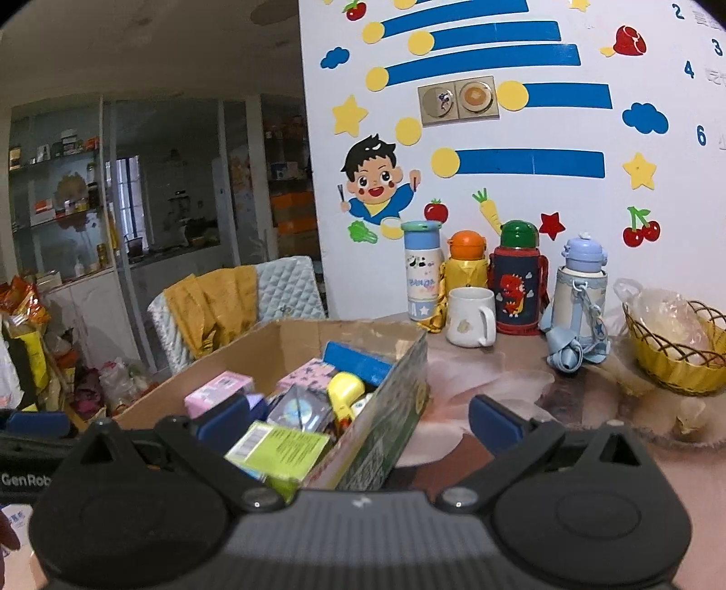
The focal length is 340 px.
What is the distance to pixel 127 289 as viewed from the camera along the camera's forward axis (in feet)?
6.219

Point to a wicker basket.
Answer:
(676,358)

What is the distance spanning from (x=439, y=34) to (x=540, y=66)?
0.747 feet

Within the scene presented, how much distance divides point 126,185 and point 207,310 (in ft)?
13.529

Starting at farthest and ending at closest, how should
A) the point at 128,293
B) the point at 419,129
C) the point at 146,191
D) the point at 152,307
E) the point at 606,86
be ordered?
the point at 146,191
the point at 128,293
the point at 419,129
the point at 152,307
the point at 606,86

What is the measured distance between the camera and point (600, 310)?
459mm

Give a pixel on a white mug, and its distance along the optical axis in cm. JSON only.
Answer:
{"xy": [469, 317], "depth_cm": 52.4}

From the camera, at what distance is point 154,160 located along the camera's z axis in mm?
3349

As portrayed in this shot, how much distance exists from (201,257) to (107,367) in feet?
8.640

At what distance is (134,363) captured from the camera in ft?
5.260

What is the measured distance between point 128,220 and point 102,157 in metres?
2.186

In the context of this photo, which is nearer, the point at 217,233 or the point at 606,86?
the point at 606,86

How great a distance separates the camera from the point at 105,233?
1.706m

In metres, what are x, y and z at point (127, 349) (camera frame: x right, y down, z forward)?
(-1.509, 0.206, 1.779)

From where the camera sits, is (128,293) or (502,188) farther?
(128,293)

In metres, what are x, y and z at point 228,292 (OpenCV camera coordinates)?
(-0.276, -0.052, 0.658)

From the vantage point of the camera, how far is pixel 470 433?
13.61 inches

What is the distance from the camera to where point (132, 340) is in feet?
5.962

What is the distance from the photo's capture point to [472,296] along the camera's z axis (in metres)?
0.573
